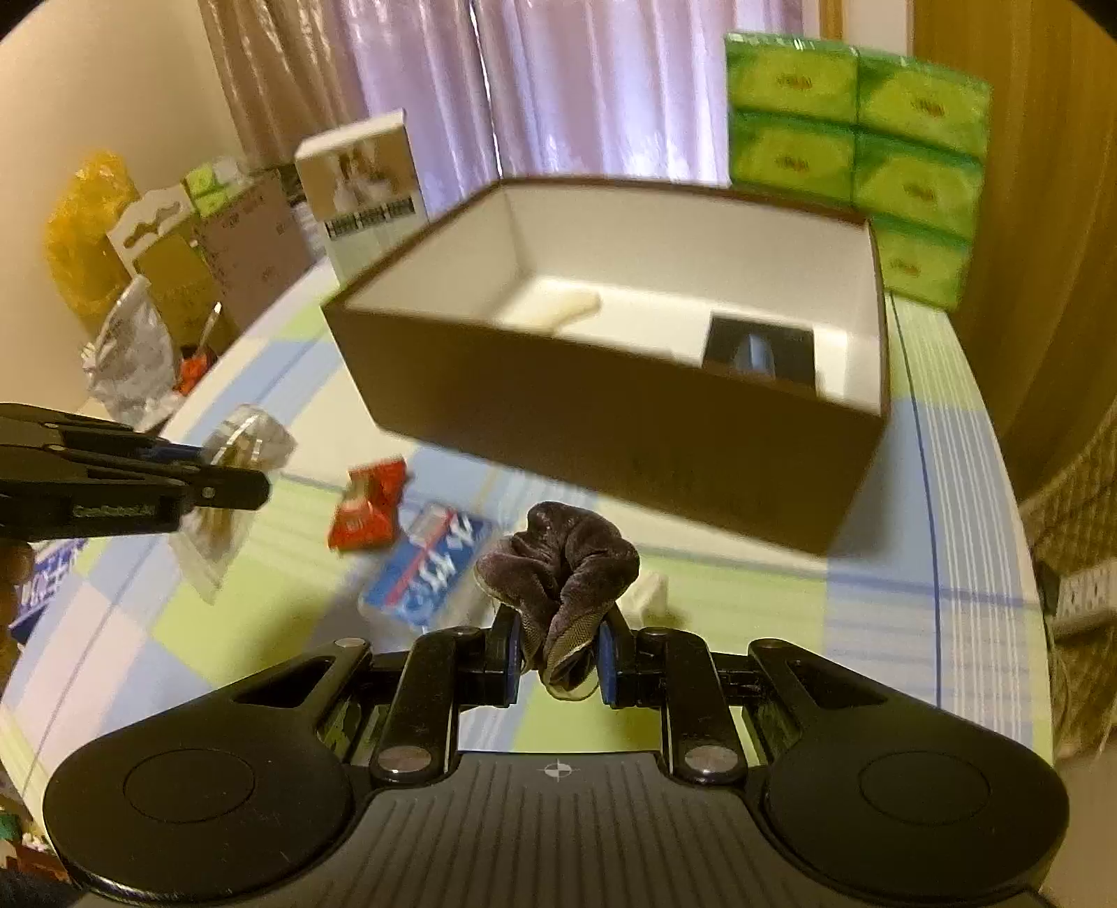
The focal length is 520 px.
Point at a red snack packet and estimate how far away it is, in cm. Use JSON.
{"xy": [367, 507], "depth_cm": 32.4}
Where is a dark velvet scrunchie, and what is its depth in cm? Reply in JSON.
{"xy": [559, 566], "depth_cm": 13.0}
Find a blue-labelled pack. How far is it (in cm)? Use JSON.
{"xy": [437, 566], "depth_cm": 28.2}
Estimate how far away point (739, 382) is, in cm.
21.4
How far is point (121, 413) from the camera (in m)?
0.899
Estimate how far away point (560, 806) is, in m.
0.050
